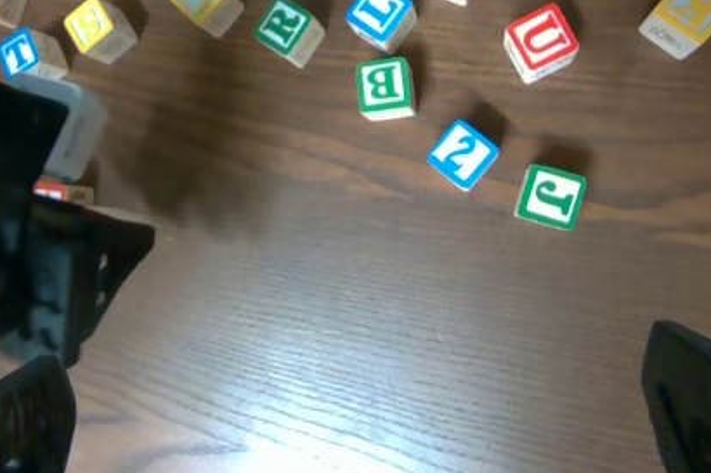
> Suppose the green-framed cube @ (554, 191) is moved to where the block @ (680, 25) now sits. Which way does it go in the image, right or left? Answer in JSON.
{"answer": "right"}
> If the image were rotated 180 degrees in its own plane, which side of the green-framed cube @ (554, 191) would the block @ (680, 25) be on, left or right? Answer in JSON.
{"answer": "left"}
